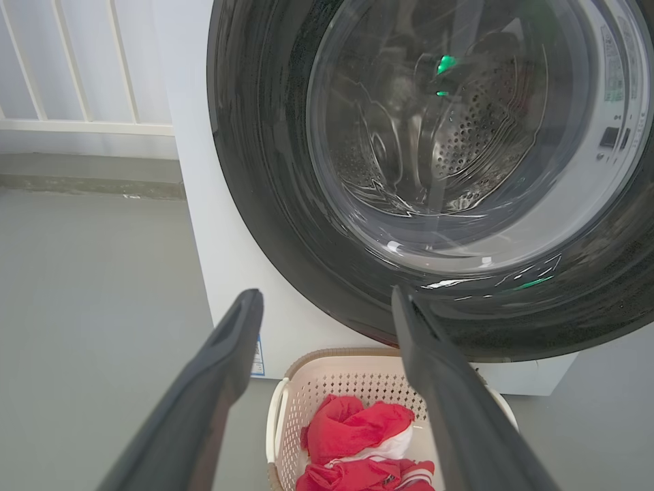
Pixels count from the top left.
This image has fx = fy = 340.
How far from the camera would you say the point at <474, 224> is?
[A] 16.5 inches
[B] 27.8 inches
A
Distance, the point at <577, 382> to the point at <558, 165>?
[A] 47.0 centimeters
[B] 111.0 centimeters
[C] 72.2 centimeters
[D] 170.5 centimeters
A
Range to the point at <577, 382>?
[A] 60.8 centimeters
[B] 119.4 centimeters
A
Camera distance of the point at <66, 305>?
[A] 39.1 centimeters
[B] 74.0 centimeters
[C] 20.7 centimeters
B
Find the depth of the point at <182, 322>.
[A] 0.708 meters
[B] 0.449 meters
A
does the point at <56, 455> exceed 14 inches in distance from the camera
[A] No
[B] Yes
B
